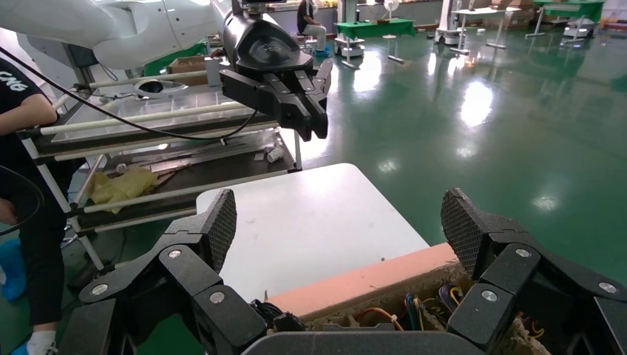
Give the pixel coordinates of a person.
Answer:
(23,184)

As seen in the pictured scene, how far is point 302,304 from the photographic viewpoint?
41.6cm

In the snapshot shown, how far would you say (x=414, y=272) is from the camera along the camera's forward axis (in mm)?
440

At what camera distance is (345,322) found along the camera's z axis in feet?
1.32

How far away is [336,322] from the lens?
39.7 centimetres

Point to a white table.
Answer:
(310,214)

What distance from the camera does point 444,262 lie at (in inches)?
17.85

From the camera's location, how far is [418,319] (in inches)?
15.72
